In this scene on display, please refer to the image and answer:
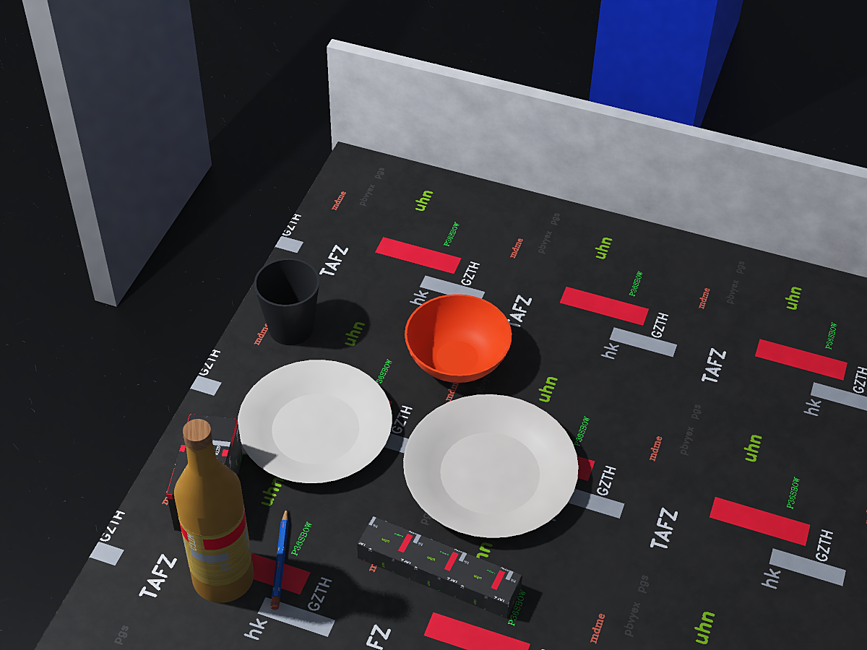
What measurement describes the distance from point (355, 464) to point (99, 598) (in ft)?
1.179

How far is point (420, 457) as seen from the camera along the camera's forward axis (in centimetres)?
192.1

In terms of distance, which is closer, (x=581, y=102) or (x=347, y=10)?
(x=581, y=102)

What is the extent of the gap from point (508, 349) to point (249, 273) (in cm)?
149.4

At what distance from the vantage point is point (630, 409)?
1997 millimetres

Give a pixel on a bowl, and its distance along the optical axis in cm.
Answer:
(458, 337), 206.9 cm

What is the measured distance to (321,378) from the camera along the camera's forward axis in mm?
2008

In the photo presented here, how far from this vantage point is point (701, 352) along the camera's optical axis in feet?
6.768

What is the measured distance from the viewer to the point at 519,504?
1.889 meters

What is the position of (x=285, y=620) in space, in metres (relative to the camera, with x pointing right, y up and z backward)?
(-0.179, -0.356, -1.781)

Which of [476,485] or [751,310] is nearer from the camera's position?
[476,485]

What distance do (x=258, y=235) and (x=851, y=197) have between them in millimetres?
1719

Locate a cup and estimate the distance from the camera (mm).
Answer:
(288, 290), 2072 mm

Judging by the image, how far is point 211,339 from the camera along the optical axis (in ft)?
10.671

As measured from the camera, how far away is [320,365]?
201.2 cm

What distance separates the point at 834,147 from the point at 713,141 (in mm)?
1733

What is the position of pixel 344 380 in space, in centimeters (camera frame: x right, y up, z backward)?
(-12.0, -7.5, -200.4)

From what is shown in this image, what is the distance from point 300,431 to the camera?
1960 millimetres

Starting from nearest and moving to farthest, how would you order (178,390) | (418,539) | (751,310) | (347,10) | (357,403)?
(418,539), (357,403), (751,310), (178,390), (347,10)
